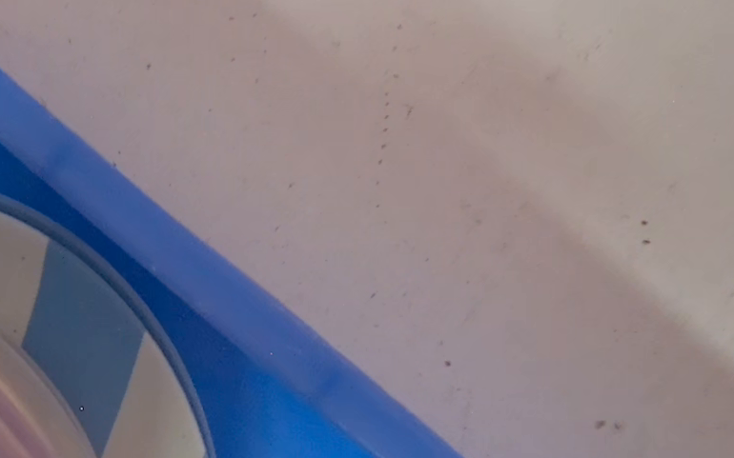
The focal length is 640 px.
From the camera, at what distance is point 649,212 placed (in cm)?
25.9

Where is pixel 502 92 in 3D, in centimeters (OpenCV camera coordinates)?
(3.9, -4.0, 25.2)

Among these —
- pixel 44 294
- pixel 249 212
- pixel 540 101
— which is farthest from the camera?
pixel 540 101

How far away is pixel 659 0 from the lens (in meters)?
0.26

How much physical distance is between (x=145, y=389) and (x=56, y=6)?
0.14 meters

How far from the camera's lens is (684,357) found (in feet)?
0.85

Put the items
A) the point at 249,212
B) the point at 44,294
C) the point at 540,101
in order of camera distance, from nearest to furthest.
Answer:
the point at 44,294, the point at 249,212, the point at 540,101

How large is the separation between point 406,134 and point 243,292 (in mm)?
123

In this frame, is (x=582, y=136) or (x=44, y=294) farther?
(x=582, y=136)

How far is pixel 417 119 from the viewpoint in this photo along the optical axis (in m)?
0.25

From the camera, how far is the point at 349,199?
23.9 centimetres

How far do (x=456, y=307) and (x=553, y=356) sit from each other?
3.6cm

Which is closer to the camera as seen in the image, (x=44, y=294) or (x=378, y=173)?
(x=44, y=294)

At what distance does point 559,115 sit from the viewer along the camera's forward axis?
255mm

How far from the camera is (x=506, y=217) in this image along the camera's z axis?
0.819ft

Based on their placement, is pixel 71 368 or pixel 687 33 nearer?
pixel 71 368

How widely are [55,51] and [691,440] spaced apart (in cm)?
25.2

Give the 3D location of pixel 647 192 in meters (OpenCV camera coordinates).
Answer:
(0.084, -0.008, 0.259)

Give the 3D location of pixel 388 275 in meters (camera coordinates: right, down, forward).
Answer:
(0.005, 0.016, 0.240)

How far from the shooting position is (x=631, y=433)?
0.25m

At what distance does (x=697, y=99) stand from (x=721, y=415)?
9.7 cm

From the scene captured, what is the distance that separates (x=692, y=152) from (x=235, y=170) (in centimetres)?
14.6

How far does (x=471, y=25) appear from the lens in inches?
9.89
